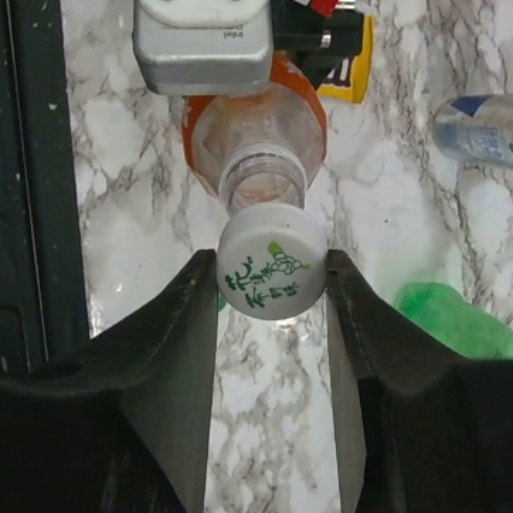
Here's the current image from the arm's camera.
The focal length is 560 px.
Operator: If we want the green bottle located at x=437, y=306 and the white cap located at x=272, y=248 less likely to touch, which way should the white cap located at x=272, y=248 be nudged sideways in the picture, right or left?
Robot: left
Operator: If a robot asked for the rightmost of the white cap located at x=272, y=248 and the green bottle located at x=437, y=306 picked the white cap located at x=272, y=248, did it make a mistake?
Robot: yes
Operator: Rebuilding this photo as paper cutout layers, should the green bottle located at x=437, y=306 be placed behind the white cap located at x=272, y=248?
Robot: yes
